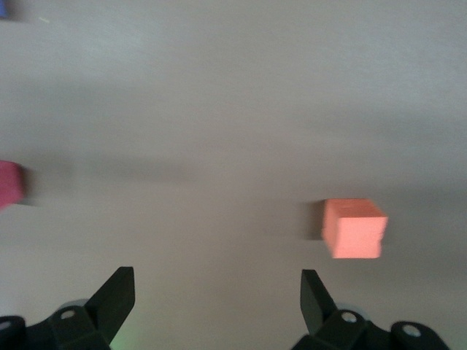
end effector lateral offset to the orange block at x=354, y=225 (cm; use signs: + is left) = -16.2
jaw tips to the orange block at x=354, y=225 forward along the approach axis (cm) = 19.7
